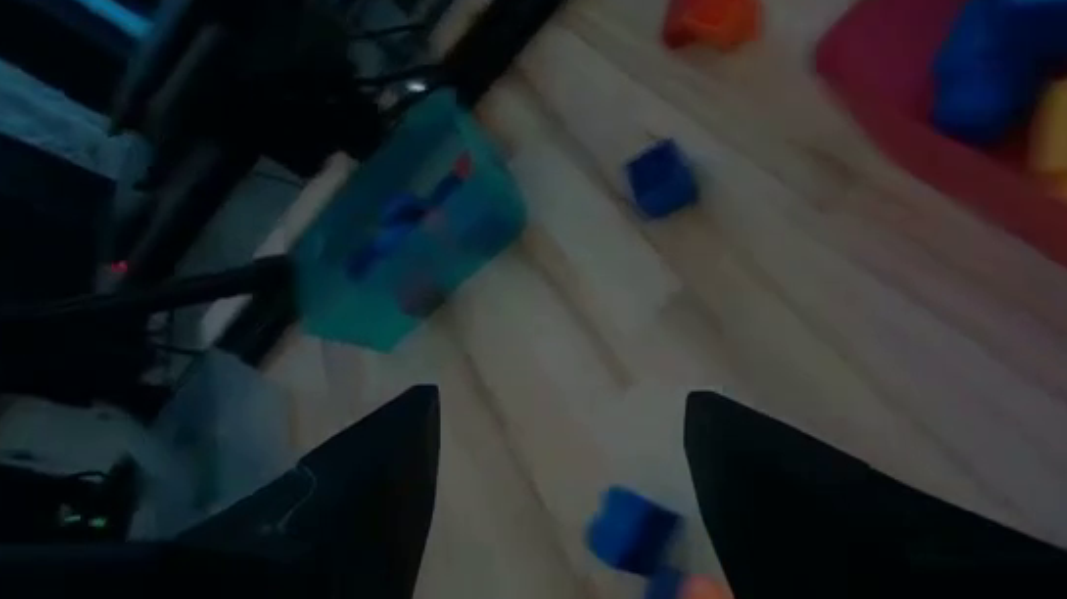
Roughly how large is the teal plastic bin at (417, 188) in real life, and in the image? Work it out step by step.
Physical span ≈ 19.1 cm
Edge pixels: (301, 318), (493, 148)
Apparent span = √((493 - 301)² + (318 - 148)²) = 256 px
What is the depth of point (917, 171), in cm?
27.4
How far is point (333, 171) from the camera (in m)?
0.72
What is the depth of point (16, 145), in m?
3.71
